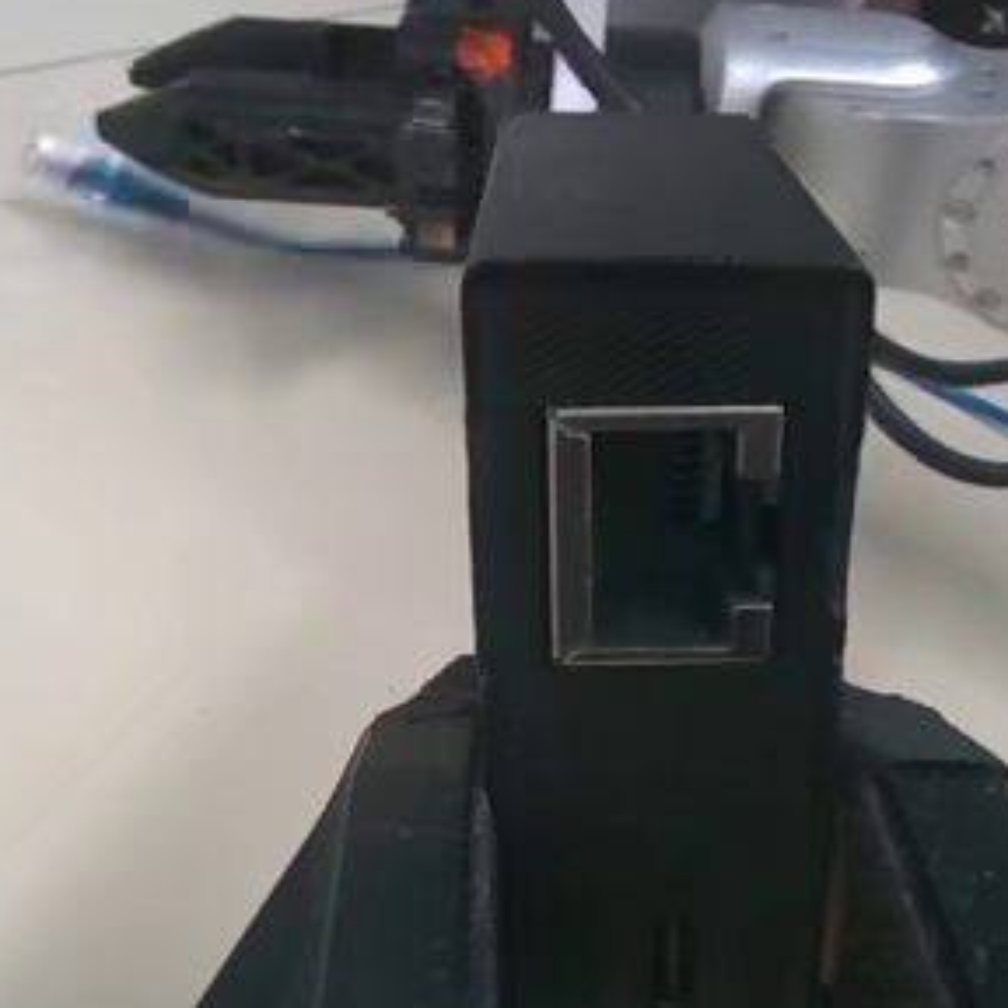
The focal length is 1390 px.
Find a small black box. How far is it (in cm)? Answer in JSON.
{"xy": [670, 313], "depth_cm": 7.4}
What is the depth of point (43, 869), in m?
0.197
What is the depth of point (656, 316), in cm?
7.4
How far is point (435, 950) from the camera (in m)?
0.065
